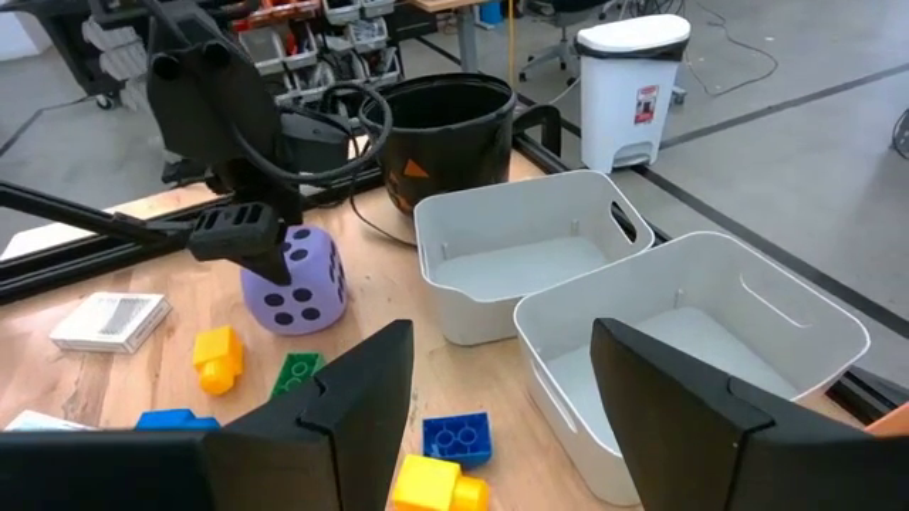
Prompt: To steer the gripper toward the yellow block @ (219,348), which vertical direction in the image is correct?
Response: Down

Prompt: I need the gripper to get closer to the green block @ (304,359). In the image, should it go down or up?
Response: Down

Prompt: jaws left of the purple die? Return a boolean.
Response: False

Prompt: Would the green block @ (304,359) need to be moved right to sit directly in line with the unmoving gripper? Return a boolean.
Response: True

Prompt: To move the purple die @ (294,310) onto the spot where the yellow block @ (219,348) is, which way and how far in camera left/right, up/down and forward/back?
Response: 2.4 in left, 1.3 in down, 0.6 in back

